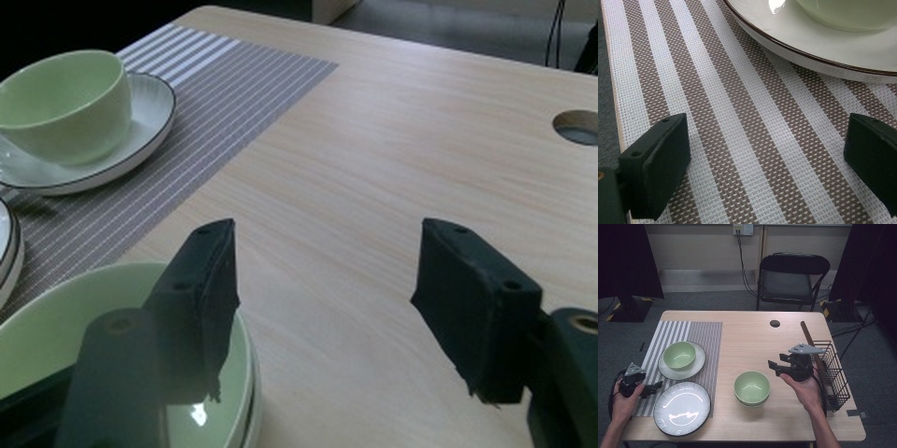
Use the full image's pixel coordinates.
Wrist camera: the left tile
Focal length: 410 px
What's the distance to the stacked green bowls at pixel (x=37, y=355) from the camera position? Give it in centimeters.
19 centimeters
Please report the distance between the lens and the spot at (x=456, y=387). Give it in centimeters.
22 centimeters
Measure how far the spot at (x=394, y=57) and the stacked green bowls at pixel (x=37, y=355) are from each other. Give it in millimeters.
433 millimeters
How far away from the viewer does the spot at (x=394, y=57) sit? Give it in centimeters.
46 centimeters
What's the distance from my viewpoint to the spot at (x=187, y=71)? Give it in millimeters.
489 millimeters
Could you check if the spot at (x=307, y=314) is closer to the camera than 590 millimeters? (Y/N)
Y
